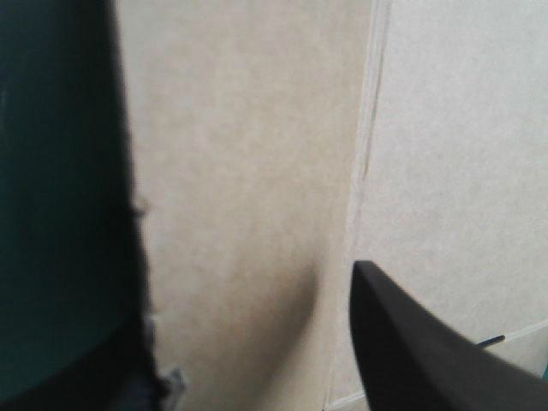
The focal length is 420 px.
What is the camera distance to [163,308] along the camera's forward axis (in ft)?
0.247

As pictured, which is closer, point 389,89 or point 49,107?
point 49,107

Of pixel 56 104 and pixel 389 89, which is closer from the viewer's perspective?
pixel 56 104

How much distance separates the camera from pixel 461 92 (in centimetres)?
17.5

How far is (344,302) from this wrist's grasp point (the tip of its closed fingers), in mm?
70

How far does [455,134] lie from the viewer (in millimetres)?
181

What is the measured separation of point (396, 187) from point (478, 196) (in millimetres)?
52

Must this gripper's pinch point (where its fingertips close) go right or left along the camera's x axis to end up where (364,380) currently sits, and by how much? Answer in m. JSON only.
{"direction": "right", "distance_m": 0.022}

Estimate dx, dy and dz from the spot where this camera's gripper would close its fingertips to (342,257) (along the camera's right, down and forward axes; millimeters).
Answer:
(28, -2, 54)

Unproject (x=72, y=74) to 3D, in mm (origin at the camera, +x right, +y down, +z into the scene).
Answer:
(-45, -25, 97)

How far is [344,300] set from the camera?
0.180 m

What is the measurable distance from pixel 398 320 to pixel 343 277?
93 millimetres

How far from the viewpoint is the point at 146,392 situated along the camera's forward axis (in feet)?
0.236

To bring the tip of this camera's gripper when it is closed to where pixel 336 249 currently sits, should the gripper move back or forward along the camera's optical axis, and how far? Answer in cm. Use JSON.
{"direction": "forward", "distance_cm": 4.8}

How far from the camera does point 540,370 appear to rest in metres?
0.287

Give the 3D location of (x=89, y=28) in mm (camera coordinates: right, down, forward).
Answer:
(-41, -35, 97)

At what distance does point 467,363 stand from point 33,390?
0.068 metres

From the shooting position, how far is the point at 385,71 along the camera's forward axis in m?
0.155

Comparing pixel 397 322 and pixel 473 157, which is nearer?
pixel 397 322

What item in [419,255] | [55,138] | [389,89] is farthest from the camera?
[419,255]

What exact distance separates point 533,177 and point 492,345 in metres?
0.103

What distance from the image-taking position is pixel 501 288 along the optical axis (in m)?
0.234

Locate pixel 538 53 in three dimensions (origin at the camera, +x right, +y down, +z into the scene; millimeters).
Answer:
(117, -58, 188)

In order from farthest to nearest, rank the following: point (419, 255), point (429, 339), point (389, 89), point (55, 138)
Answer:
1. point (419, 255)
2. point (389, 89)
3. point (55, 138)
4. point (429, 339)

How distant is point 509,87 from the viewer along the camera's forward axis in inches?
7.32

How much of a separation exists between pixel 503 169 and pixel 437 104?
59 mm

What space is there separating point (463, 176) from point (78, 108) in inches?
6.35
